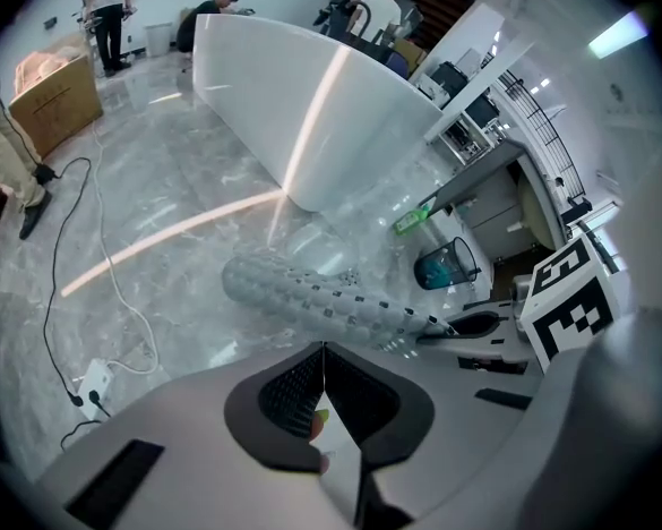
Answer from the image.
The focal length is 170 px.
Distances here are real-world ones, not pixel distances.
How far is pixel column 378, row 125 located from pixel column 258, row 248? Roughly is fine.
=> 55 centimeters
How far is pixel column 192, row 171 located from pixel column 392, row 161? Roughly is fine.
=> 97 centimeters
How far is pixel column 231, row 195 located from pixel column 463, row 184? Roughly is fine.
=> 112 centimeters
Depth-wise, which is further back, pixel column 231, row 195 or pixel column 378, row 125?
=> pixel column 231, row 195
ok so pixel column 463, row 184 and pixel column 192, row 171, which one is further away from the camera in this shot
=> pixel column 463, row 184
